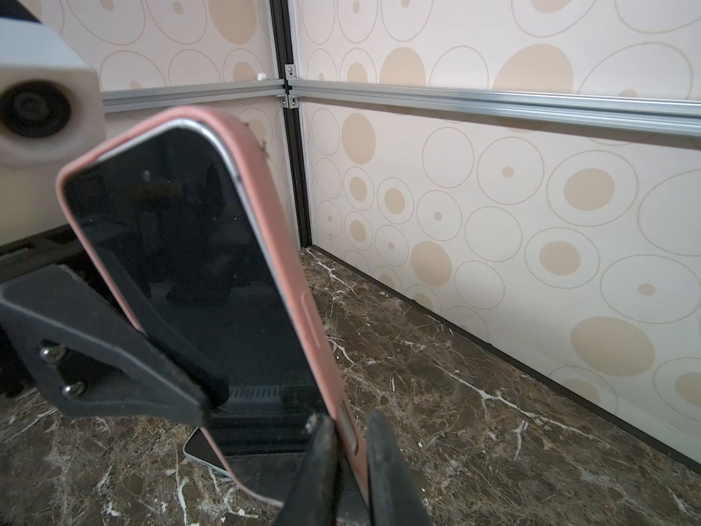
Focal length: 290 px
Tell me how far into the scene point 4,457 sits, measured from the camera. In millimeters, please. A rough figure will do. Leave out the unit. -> 455
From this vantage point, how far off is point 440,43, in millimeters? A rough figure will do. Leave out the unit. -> 476
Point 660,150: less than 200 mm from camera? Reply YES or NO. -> NO.
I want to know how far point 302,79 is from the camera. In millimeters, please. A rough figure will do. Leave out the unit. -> 698
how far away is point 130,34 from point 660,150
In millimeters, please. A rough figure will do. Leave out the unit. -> 814
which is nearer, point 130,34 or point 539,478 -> point 539,478
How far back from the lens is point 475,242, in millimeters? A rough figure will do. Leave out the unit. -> 576
